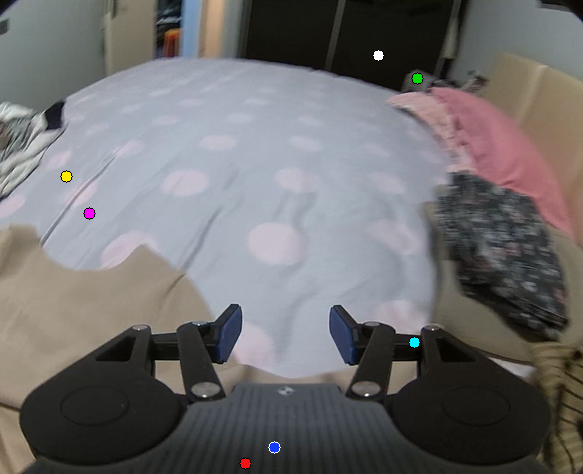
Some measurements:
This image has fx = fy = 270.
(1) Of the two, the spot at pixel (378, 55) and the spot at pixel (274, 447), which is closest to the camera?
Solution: Of the spot at pixel (378, 55) and the spot at pixel (274, 447), the shallower in depth is the spot at pixel (274, 447).
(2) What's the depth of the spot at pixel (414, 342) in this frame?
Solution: From where the picture was taken, the spot at pixel (414, 342) is about 8.4 centimeters away.
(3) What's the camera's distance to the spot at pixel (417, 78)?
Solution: From the viewpoint of this photo, the spot at pixel (417, 78) is 126.3 centimeters away.
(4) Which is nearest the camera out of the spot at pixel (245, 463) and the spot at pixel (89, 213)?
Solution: Of the spot at pixel (245, 463) and the spot at pixel (89, 213), the camera is closer to the spot at pixel (245, 463).
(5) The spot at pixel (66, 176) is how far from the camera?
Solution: In this image, the depth of the spot at pixel (66, 176) is roughly 35.7 centimeters.
